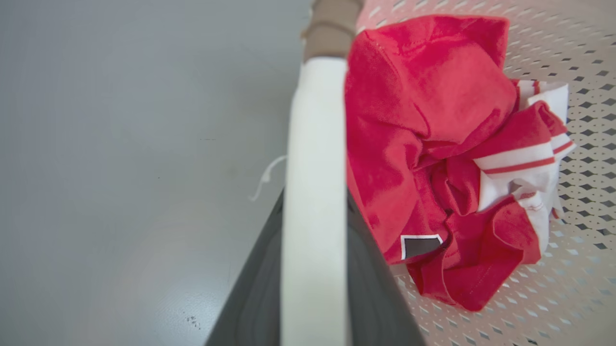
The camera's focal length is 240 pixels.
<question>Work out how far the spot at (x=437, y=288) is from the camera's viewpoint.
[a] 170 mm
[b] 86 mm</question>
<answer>a</answer>
